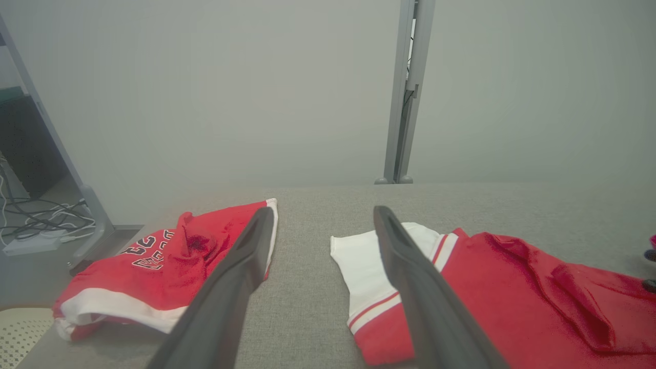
Prompt: Say how far the surface at (546, 347) is from the surface at (430, 313). (in inches) Digits only.
Response: 8.5

Prompt: What's the distance to the surface at (547, 311) from the camera position? (in inches) Digits only.
Response: 8.3

Prompt: Please tell me the depth of the surface at (430, 313) as seen from the camera. (in inches) Digits only.
Response: 2.5

